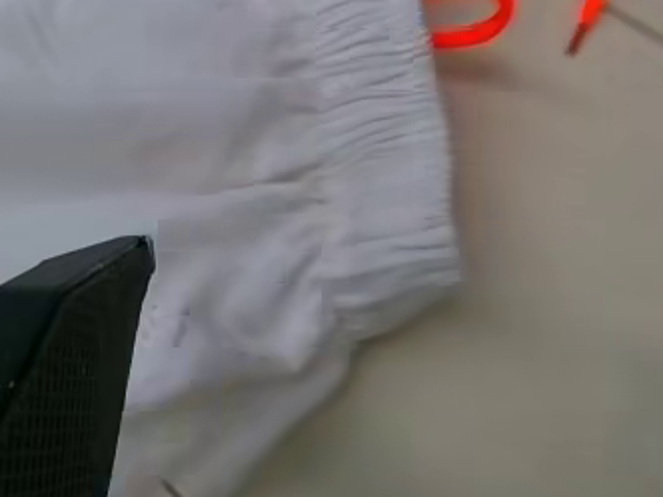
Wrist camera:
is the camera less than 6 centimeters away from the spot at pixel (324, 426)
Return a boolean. false
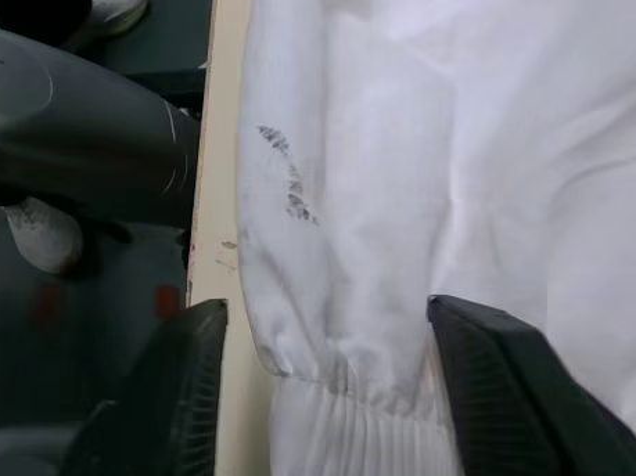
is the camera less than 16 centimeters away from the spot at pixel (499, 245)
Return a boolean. true
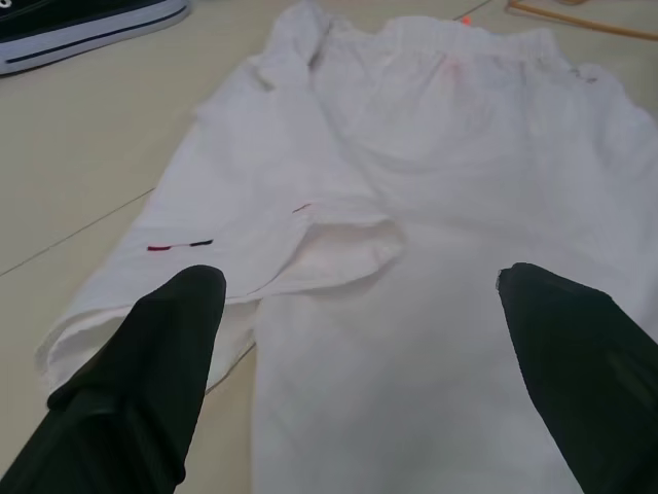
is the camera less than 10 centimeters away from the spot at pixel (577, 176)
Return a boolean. false
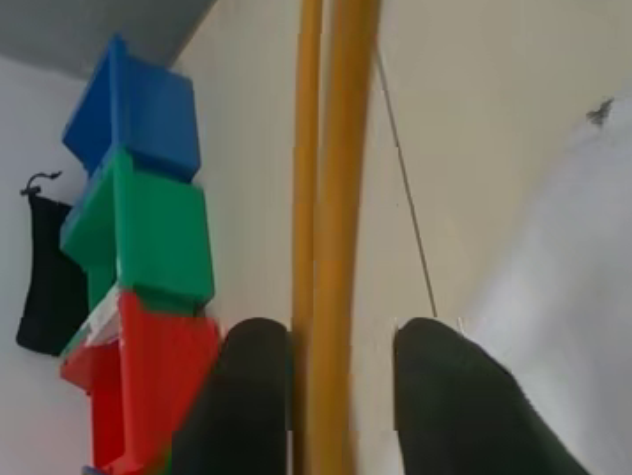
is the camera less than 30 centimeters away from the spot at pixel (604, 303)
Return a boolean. true
